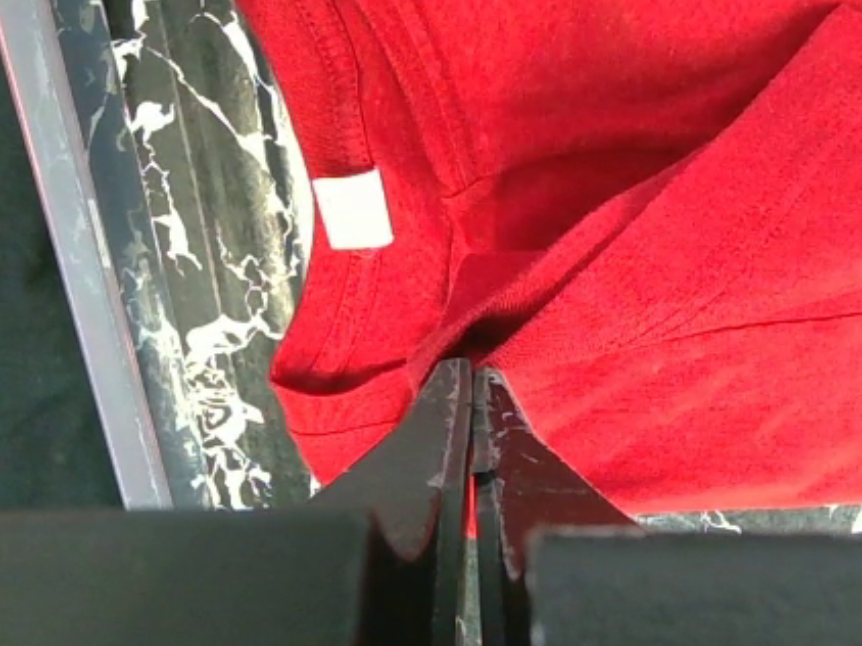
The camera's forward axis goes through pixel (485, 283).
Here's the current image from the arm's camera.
I need the 3D location of the white label in the camera's coordinate frame (x right, y down, z forward). What is it in millimetres?
=> [-42, -25, 252]
